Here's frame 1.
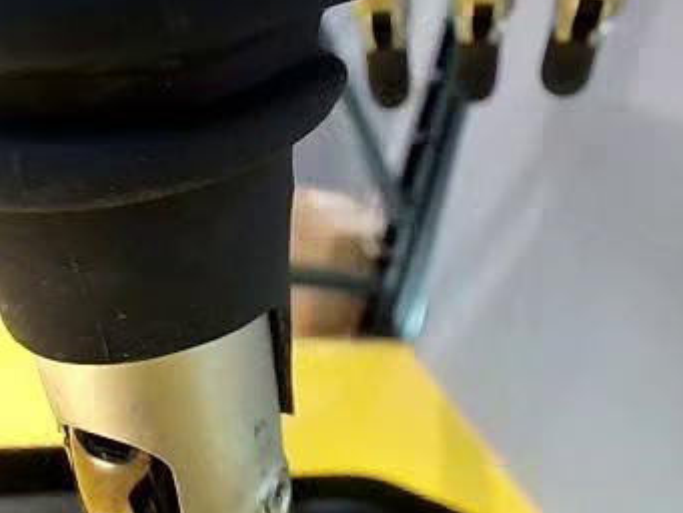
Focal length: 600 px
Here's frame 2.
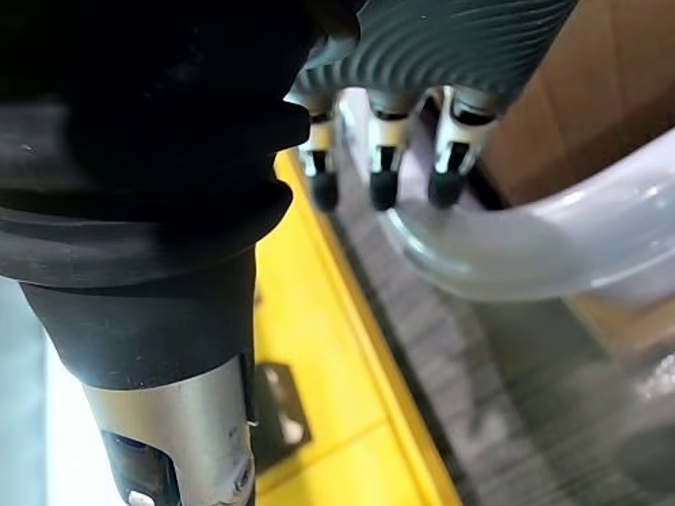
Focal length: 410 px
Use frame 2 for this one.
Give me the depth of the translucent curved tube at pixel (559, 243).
0.141 m
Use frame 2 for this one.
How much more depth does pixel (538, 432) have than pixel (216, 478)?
0.426 m
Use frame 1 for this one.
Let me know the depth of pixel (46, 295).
0.068 m
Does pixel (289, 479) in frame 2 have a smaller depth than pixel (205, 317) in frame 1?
No
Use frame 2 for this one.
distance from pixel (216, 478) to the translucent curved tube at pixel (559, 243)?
0.127 m
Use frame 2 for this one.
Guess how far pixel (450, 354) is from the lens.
0.597 m
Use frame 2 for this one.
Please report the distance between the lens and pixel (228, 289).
0.067 m
